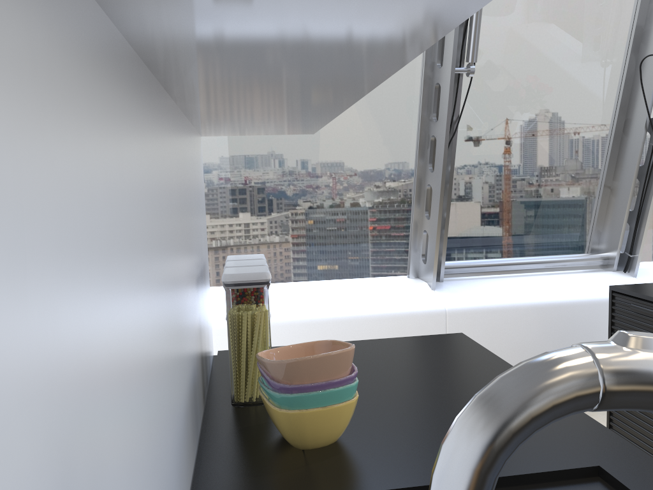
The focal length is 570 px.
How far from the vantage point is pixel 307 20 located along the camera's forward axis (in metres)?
0.54

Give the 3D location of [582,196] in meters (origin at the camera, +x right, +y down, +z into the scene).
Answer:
(1.69, -0.32, 3.72)

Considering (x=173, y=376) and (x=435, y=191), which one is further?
(x=435, y=191)

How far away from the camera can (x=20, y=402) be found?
277 millimetres

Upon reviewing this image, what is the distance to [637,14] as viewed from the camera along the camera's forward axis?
3304 millimetres

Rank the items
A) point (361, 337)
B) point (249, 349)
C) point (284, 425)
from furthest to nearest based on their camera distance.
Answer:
point (361, 337) → point (249, 349) → point (284, 425)

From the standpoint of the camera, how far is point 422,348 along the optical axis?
5.68ft

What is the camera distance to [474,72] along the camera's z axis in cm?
301

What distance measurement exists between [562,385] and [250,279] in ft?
3.42

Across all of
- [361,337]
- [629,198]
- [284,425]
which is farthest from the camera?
[629,198]

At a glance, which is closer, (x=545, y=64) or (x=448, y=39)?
(x=448, y=39)

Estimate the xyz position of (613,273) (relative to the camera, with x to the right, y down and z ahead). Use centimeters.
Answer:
(188, 19, 370)

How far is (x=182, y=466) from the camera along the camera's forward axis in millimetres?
884

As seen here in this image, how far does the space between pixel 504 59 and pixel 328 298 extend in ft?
5.71

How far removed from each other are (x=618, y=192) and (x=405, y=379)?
2.82m

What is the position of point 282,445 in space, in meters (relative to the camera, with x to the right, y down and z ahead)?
(-0.09, 0.39, 1.11)

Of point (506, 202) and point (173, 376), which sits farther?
point (506, 202)

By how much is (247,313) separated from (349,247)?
2.35 meters

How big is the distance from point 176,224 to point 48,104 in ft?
2.05

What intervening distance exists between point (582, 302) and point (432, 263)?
920 mm

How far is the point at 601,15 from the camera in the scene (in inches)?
130

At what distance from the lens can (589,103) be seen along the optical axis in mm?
3485

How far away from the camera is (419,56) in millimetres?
3226
